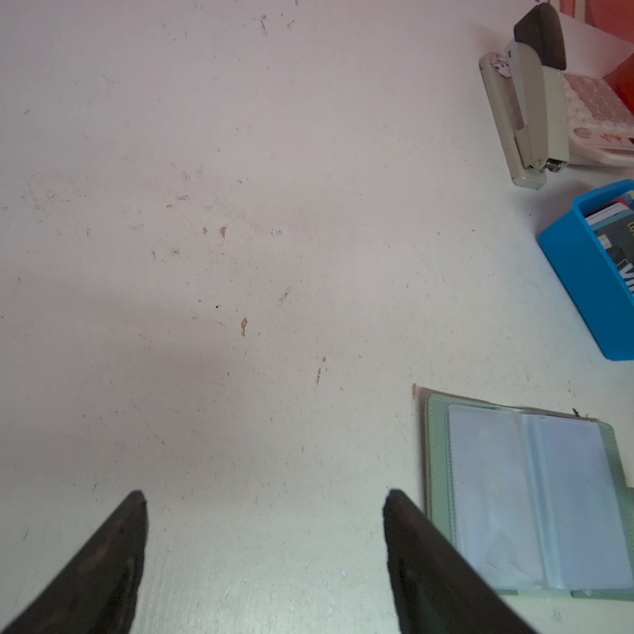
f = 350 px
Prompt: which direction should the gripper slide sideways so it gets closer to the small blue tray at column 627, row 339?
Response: right

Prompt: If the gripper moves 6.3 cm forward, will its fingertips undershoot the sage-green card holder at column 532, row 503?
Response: yes

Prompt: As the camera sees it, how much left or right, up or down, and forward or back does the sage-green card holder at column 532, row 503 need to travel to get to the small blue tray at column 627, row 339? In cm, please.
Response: right by 10.4 cm / up by 9.4 cm / forward by 4.3 cm

